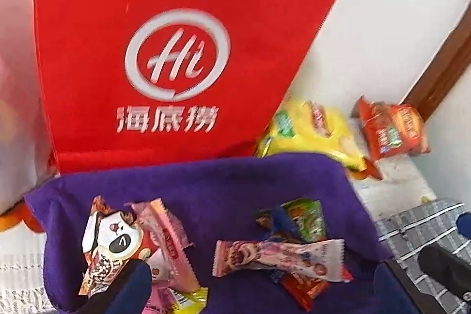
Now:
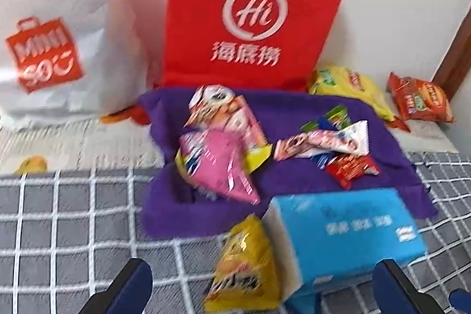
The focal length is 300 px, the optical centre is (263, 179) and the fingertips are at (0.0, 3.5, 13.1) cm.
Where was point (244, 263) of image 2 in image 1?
out of view
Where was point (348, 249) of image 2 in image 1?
out of view
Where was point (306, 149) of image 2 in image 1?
[257, 266]
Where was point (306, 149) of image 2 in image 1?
[256, 266]
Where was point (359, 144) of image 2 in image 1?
[329, 269]
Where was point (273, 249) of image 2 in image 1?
out of view
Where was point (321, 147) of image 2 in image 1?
[276, 266]
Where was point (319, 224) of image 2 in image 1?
out of view
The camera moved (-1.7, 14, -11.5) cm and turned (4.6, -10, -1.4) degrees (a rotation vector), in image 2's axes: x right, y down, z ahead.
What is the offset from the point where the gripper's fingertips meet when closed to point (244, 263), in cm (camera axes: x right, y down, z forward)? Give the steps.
Same point in image 1: out of view, so can't triangulate
Estimated depth: about 23.5 cm
Right of the camera: about -1.5 cm
Down from the camera: about 6.8 cm
Offset = (right, down, depth) - fingertips = (-1.5, 6.8, 23.5) - (0.0, 3.5, 13.1) = (-1.5, 3.3, 10.4) cm
Would the fingertips close on that exact spot? no
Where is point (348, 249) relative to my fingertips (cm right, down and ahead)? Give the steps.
Same point in image 1: out of view, so can't triangulate
Estimated depth: about 24.9 cm
Right of the camera: about 7.5 cm
Down from the camera: about 6.1 cm
Offset = (right, down, depth) - fingertips = (7.5, 6.1, 24.9) - (0.0, 3.5, 13.1) = (7.5, 2.6, 11.8) cm
Would the fingertips close on that exact spot? no
